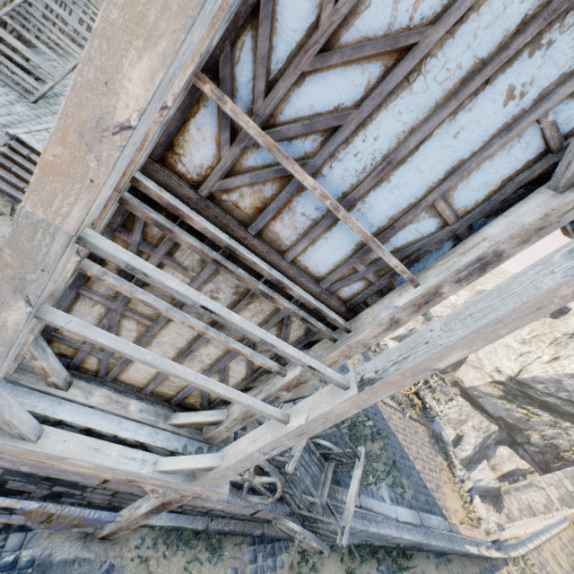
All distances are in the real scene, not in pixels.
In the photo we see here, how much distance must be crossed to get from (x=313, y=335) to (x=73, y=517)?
4.85m

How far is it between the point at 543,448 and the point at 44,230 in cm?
3609

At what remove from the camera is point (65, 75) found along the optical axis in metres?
8.37

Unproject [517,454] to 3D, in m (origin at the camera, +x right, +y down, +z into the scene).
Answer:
(21.02, 15.23, 26.12)

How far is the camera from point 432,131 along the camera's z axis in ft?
7.27

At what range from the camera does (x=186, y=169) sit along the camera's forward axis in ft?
7.52

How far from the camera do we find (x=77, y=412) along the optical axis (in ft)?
11.6

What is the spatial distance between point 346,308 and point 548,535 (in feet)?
74.6

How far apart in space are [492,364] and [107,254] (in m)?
35.3

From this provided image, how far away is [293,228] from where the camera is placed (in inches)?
105

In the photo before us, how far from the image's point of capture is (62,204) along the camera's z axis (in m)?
1.44

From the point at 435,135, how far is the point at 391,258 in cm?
101

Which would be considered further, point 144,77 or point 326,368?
point 326,368

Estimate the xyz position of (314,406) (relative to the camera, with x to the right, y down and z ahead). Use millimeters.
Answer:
(286, 1252, 3002)

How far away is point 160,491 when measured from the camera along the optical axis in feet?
13.5

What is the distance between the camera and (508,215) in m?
2.49

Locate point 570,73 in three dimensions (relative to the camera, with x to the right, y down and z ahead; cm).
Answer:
(201, -151, 203)

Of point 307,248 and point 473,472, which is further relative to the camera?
point 473,472

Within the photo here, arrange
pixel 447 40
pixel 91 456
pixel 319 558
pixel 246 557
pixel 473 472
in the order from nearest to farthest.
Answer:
pixel 447 40 < pixel 91 456 < pixel 246 557 < pixel 319 558 < pixel 473 472

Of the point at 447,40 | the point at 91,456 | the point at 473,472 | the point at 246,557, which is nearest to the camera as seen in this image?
the point at 447,40

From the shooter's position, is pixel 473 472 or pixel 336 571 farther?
pixel 473 472

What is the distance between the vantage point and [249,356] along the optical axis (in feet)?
11.0

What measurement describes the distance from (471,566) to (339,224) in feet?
45.1
